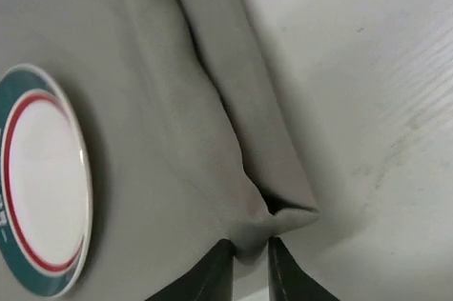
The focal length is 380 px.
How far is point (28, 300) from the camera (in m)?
0.392
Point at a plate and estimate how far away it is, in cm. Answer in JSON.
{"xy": [35, 166], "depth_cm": 34.7}
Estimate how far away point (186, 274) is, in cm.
10.3
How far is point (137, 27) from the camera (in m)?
0.210
